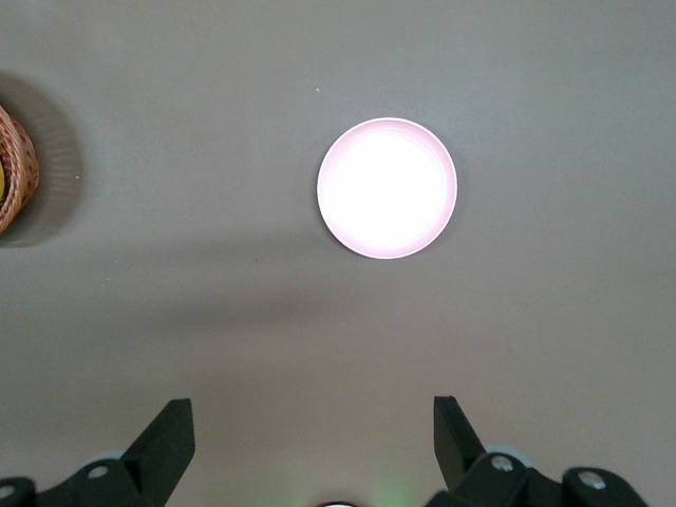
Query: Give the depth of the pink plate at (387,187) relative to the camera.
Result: Looks like 587mm.
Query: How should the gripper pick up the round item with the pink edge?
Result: Grasp it gently by the rim
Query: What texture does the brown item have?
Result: A woven, braided texture
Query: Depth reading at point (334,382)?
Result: 655mm from the camera.
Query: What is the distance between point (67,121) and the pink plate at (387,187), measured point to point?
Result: Looks like 467mm.
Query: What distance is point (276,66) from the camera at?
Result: The camera is 563mm from point (276,66).
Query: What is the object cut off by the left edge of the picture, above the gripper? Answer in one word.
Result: Basket
